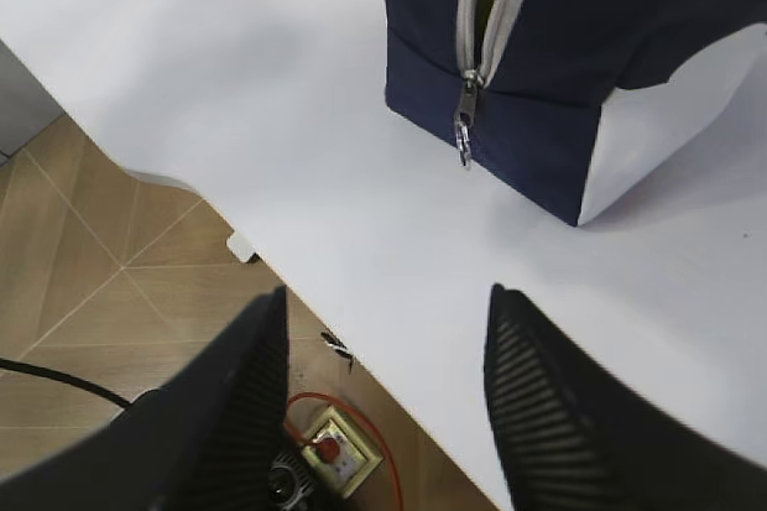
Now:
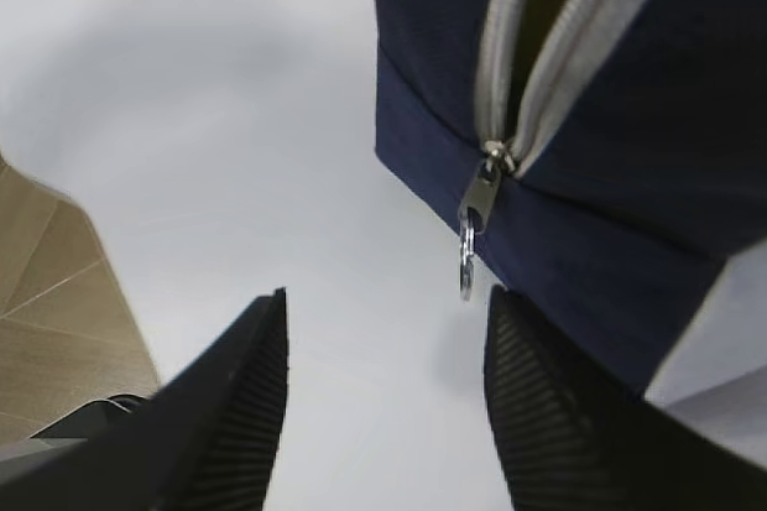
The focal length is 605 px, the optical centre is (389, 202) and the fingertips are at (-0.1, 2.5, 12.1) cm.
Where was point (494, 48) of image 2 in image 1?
[466, 11]
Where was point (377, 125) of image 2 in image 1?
[388, 83]
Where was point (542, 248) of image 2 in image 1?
[509, 128]
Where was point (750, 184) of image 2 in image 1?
[598, 56]
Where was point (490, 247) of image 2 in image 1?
[477, 139]
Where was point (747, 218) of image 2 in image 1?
[603, 77]
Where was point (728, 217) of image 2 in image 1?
[594, 79]
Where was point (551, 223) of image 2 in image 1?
[510, 111]
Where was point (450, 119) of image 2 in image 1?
[443, 63]
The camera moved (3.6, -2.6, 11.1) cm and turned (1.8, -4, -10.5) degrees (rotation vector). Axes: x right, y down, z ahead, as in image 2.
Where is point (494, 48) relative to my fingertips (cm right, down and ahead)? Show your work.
In image 1: (466, 11)
Lens distortion: small
Without the rotation = (466, 11) rotated by (-1.8, 4, 10.5) degrees = (540, 50)
Parallax in x = 540 - 494 = 46 px
Pixels from centre = 540 - 389 = 151 px
Depth = (focal length × move right - pixels from centre × move ahead) / parallax = (605 × 3.6 - 151 × 11.1) / 46 = (2178 - 1676.1) / 46 = 501.9 / 46 = 10.9 cm
Right of the camera = (x - centre x) × depth / focal length = (494 - 389) × 10.9 / 605 = 1.9 cm
Down from the camera = (y - centre y) × depth / focal length = (48 - 202) × 10.9 / 605 = -2.8 cm
Offset = (right, down, depth) - fingertips = (1.9, -2.8, 10.9) - (-0.1, 2.5, 12.1) = (2.0, -5.3, -1.2) cm
If I closed now, would that point be between the fingertips? no
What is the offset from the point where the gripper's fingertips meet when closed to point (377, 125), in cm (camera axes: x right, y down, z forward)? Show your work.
In image 1: (388, 83)
Lens distortion: small
Without the rotation = (388, 83) rotated by (-1.8, 4, 10.5) degrees = (450, 108)
Parallax in x = 450 - 377 = 73 px
Pixels from centre = 450 - 389 = 61 px
Depth = (focal length × move right - pixels from centre × move ahead) / parallax = (605 × 3.6 - 61 × 11.1) / 73 = (2178 - 677.1) / 73 = 1500.9 / 73 = 20.6 cm
Right of the camera = (x - centre x) × depth / focal length = (377 - 389) × 20.6 / 605 = -0.4 cm
Down from the camera = (y - centre y) × depth / focal length = (125 - 202) × 20.6 / 605 = -2.6 cm
Offset = (right, down, depth) - fingertips = (-0.4, -2.6, 20.6) - (-0.1, 2.5, 12.1) = (-0.3, -5.1, 8.5) cm
If I closed now, would that point be between the fingertips? no
